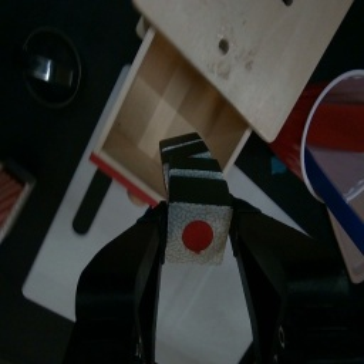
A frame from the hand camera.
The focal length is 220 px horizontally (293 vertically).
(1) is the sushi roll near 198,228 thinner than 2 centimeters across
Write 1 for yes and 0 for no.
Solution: 0
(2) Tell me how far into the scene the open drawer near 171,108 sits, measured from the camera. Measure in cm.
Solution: The open drawer near 171,108 appears at a camera distance of 29.6 centimeters.
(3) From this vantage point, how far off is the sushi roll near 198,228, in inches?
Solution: From the viewpoint of this photo, the sushi roll near 198,228 is 4.7 inches away.
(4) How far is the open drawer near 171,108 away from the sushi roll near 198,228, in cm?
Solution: The direct distance between the open drawer near 171,108 and the sushi roll near 198,228 works out to 19.9 centimeters.
